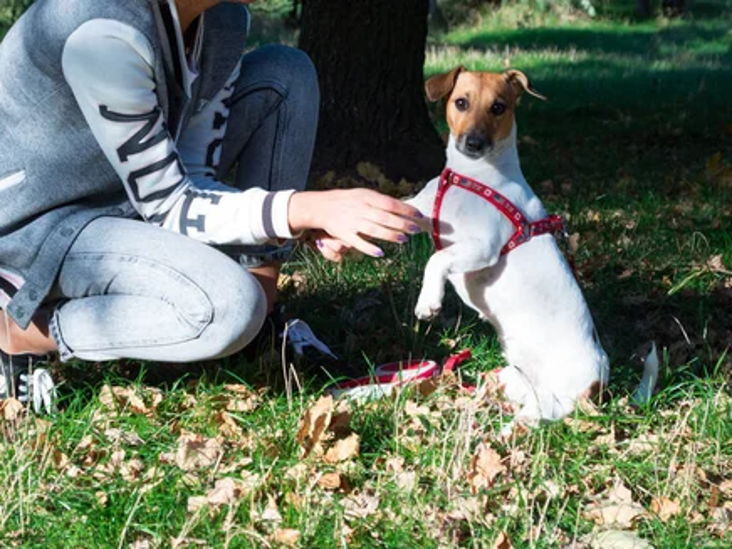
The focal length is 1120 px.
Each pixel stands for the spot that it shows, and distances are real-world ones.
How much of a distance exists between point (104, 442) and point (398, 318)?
1.30 metres

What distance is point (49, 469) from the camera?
266cm

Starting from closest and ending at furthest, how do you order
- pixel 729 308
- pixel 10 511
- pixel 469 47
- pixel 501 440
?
pixel 10 511
pixel 501 440
pixel 729 308
pixel 469 47

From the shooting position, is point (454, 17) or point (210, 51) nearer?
point (210, 51)

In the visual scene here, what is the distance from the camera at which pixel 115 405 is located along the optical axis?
304 centimetres

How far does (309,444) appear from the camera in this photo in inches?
110

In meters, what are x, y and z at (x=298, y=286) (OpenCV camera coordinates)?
(-0.26, 0.04, 4.22)

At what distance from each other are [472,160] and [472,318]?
1.00 m

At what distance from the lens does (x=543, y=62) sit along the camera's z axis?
11.1 metres

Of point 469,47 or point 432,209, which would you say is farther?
point 469,47

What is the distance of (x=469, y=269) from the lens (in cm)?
283

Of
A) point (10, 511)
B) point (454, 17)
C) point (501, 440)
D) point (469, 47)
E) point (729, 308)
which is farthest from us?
point (454, 17)

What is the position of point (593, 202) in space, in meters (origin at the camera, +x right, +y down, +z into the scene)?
(1.12, -0.36, 5.52)

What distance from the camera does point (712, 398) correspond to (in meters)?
3.06

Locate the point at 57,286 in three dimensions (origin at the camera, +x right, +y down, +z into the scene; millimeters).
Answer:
(-831, 32, 3001)

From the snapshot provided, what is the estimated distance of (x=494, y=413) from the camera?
3.04 metres

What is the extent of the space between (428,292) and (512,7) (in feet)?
51.0

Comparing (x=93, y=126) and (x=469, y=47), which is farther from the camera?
(x=469, y=47)

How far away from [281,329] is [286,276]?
792mm

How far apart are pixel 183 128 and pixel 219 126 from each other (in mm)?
129

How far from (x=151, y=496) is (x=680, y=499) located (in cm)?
122

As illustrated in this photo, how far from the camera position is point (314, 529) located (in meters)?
2.44

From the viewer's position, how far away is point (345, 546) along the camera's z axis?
2341 millimetres
